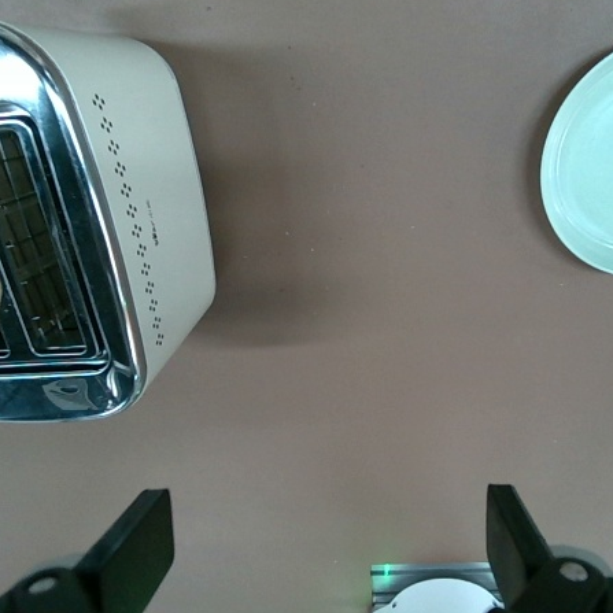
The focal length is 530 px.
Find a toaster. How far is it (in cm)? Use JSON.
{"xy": [55, 128], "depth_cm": 28.6}
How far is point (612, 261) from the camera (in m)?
0.474
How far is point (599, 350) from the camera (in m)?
0.529
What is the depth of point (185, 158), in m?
0.432
